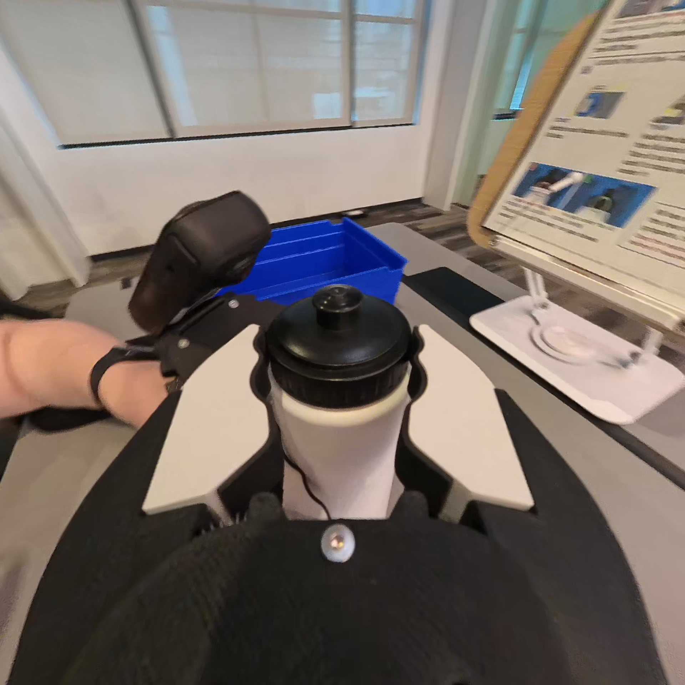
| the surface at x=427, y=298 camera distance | 0.517 m |
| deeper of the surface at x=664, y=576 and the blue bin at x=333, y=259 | the blue bin at x=333, y=259 |
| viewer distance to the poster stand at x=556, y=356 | 0.387 m |
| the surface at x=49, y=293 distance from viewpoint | 1.989 m |
